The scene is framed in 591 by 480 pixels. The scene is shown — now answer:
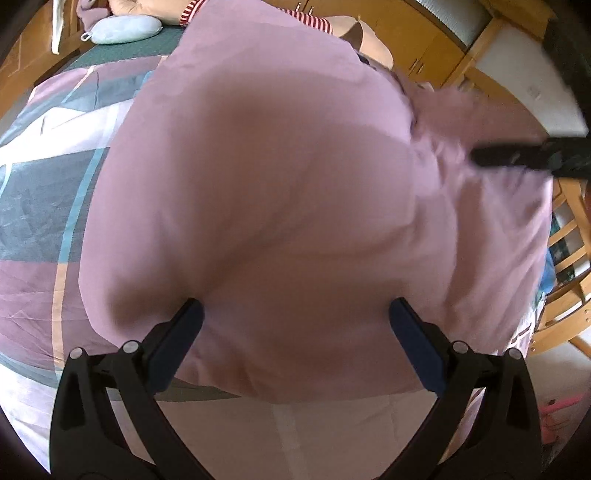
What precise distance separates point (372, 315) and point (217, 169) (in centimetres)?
11.5

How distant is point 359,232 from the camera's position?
0.118 meters

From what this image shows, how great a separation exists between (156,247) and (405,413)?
26.6cm

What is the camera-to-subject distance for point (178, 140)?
0.360ft

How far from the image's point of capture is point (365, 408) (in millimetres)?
163

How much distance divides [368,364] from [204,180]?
0.450 feet

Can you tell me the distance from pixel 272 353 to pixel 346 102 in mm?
166

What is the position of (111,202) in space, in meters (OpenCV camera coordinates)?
(-0.108, -0.020, 0.099)

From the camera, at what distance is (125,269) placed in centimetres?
9.7

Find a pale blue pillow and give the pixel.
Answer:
[125,29]

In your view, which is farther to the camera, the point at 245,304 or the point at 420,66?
the point at 420,66

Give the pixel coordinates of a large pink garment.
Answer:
(277, 192)

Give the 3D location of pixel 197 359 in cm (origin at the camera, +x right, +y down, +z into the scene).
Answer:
(-5.7, 7.2, 10.8)

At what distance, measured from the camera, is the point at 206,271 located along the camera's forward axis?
110mm

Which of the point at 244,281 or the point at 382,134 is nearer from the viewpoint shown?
the point at 244,281

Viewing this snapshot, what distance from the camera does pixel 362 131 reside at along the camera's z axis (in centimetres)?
13.3

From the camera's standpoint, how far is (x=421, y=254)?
11.8cm

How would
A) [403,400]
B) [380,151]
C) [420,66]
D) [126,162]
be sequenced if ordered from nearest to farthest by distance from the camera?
1. [126,162]
2. [380,151]
3. [403,400]
4. [420,66]

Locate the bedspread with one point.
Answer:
[48, 177]

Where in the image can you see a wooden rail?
(563, 232)

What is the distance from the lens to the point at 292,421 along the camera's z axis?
0.466 ft
